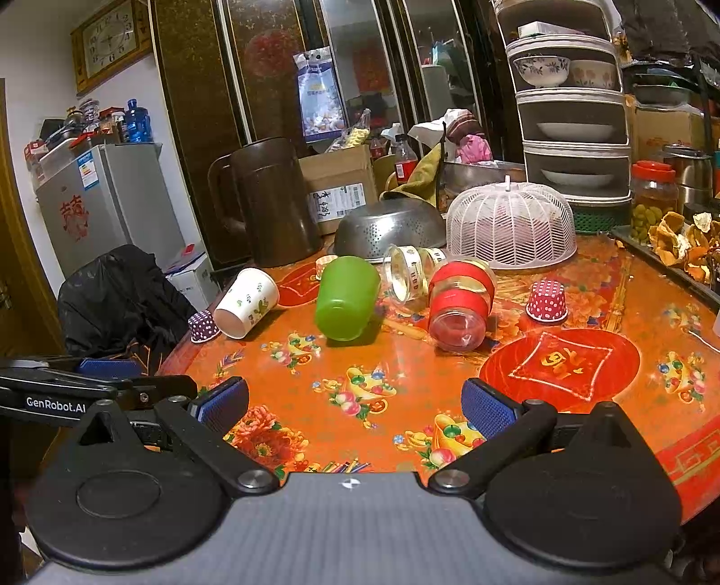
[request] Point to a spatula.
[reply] There isn't a spatula in this view.
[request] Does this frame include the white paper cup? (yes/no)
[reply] yes
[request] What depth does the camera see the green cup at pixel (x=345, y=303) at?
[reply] 0.34 m
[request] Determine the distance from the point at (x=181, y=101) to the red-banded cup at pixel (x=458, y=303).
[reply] 1.32 m
